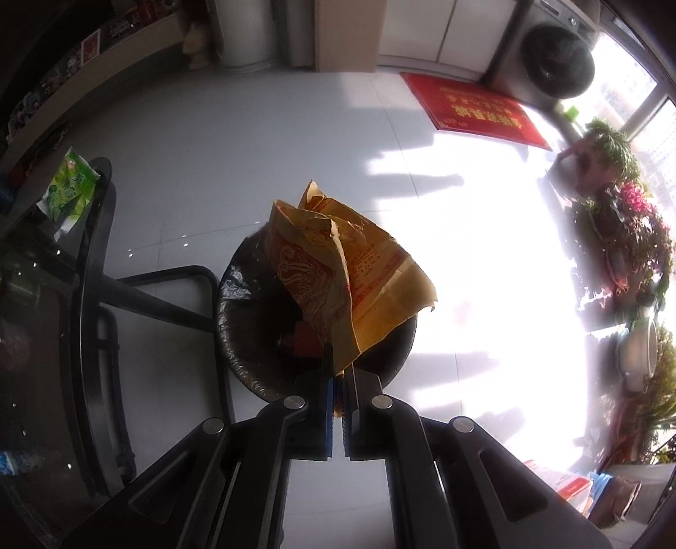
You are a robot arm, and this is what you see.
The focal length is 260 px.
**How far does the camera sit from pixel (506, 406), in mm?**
571 millimeters

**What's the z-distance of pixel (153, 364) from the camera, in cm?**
56.2 centimeters

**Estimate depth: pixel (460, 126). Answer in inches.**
33.3 inches

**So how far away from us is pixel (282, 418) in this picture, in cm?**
7.3 centimeters

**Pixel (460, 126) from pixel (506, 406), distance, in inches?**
41.5 inches

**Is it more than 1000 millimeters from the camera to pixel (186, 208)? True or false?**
false

